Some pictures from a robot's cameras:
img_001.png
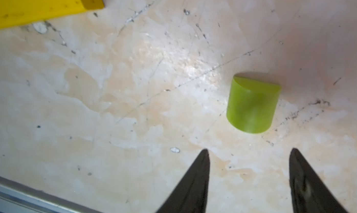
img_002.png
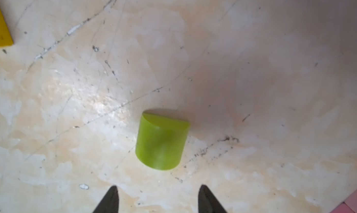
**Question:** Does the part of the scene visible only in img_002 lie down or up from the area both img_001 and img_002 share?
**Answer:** Up

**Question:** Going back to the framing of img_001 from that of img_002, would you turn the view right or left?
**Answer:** Left

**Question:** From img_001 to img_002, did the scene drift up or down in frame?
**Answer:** Down

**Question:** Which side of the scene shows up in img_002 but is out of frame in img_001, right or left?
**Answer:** Right

